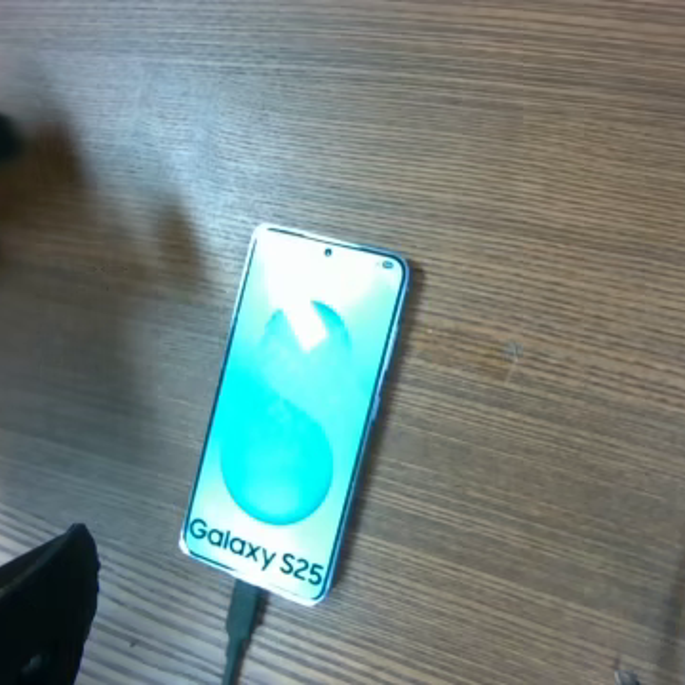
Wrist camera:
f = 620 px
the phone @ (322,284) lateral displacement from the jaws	left 3.1cm
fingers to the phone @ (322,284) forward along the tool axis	16.5cm
